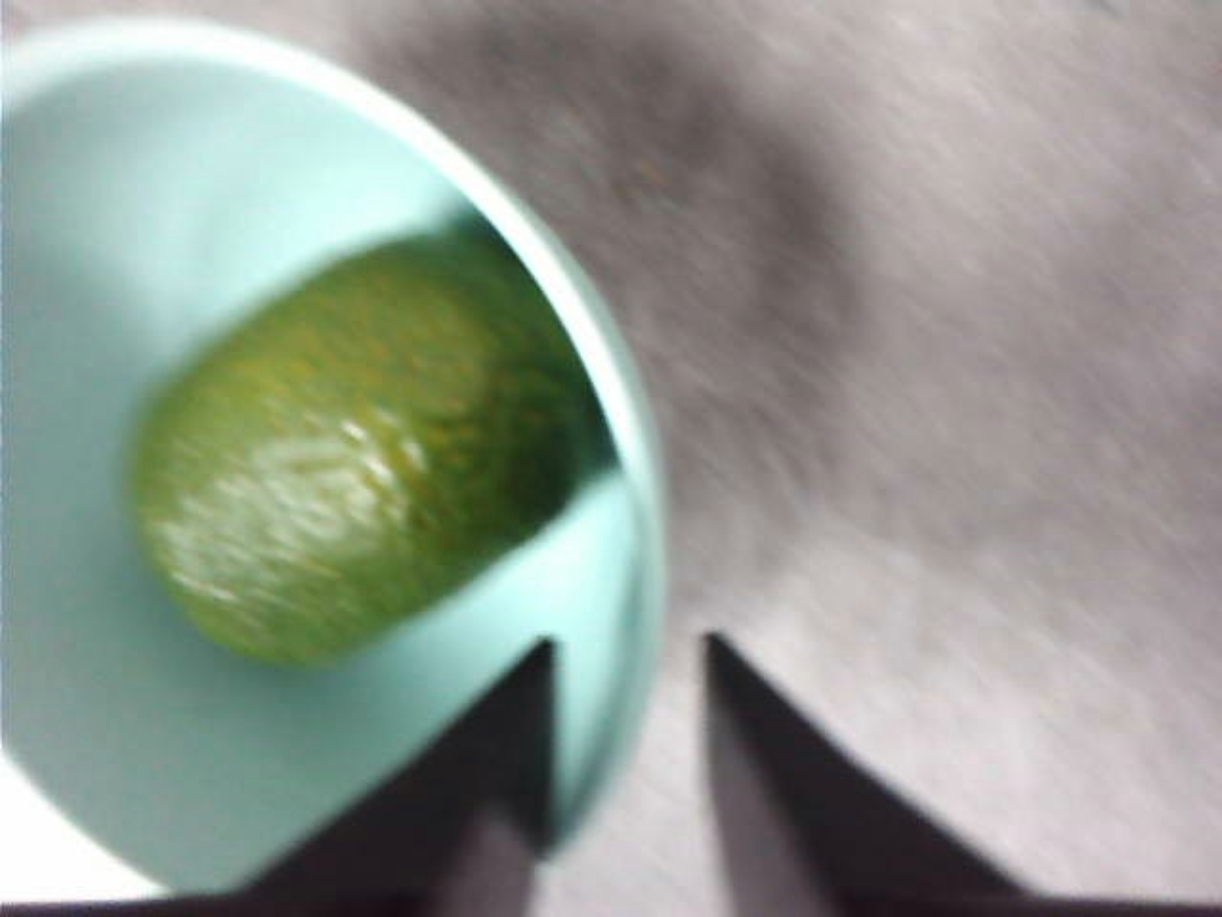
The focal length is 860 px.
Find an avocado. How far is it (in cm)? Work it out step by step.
Position in the image: (396, 421)
Opposite edges: (265, 306), (453, 589)
Size in pixels = √((453 - 265)² + (589 - 306)²) = 340 px
Actual size ≈ 4.2 cm
Distance from the camera = focal length · actual size / size in pixels = 860 · 4.2 / 340 = 10.6 cm
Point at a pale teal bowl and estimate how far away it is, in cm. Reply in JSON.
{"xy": [193, 163], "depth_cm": 11.8}
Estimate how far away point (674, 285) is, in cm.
14.2
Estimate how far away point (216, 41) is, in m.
0.090
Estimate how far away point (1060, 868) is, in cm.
14.2
